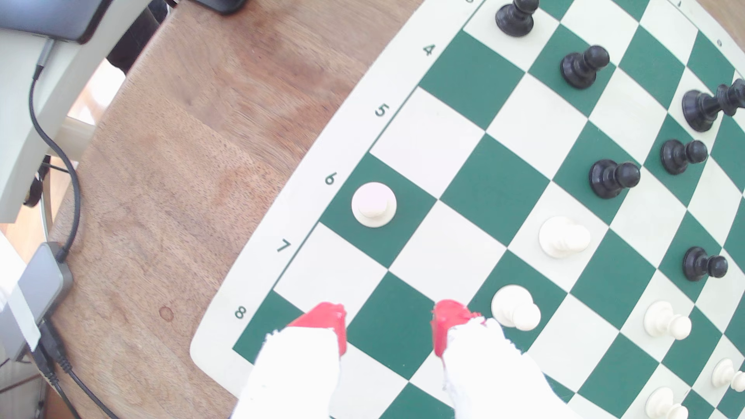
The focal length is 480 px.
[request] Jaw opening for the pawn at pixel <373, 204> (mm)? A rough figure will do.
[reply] 19 millimetres
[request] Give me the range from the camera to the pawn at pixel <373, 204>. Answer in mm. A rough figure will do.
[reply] 199 millimetres
